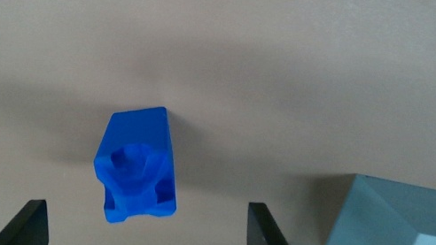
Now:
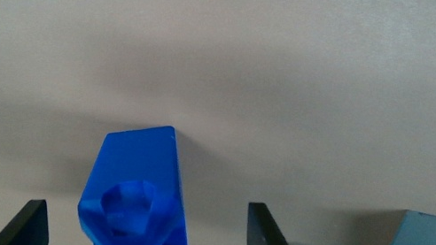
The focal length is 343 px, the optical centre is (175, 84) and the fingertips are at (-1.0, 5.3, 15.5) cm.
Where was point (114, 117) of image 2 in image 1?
[117, 99]
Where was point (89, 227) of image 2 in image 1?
[102, 174]
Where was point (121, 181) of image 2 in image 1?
[126, 144]
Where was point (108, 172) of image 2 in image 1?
[115, 139]
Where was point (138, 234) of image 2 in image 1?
[138, 179]
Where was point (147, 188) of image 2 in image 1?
[144, 149]
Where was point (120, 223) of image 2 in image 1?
[124, 174]
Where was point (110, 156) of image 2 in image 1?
[116, 128]
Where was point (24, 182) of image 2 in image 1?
[34, 153]
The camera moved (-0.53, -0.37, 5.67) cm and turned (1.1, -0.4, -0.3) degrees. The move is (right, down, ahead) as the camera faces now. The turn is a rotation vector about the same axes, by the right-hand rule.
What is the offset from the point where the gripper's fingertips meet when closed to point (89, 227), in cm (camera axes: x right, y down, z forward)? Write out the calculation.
Same point in image 1: (102, 174)
Lens distortion: small
Without the rotation = (102, 174) rotated by (-1.1, 0.4, 0.3) degrees = (104, 181)
Disparity in y = 181 - 227 = -46 px
Pixels from centre = 181 - 84 = 97 px
Depth = (focal length · move down - pixels from centre · move ahead) / disparity = (343 · (-0.37) - 97 · 5.67) / (-46) = (-126.91 - 549.99) / (-46) = -676.9 / (-46) = 14.7 cm
Right of the camera = (x - centre x) · depth / focal length = (89 - 175) · 14.7 / 343 = -3.7 cm
Down from the camera = (y - centre y) · depth / focal length = (227 - 84) · 14.7 / 343 = 6.1 cm
Offset = (right, down, depth) - fingertips = (-3.7, 6.1, 14.7) - (-1.0, 5.3, 15.5) = (-2.7, 0.8, -0.8) cm
Would the fingertips close on that exact spot? maybe
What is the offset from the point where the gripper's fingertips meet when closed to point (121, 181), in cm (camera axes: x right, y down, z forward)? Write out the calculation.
Same point in image 1: (126, 144)
Lens distortion: small
Without the rotation = (126, 144) rotated by (-1.1, 0.4, 0.3) degrees = (128, 150)
Disparity in y = 150 - 181 = -31 px
Pixels from centre = 150 - 84 = 66 px
Depth = (focal length · move down - pixels from centre · move ahead) / disparity = (343 · (-0.37) - 66 · 5.67) / (-31) = (-126.91 - 374.22) / (-31) = -501.13 / (-31) = 16.2 cm
Right of the camera = (x - centre x) · depth / focal length = (121 - 175) · 16.2 / 343 = -2.6 cm
Down from the camera = (y - centre y) · depth / focal length = (181 - 84) · 16.2 / 343 = 4.6 cm
Offset = (right, down, depth) - fingertips = (-2.6, 4.6, 16.2) - (-1.0, 5.3, 15.5) = (-1.6, -0.7, 0.7) cm
Would the fingertips close on that exact spot? maybe
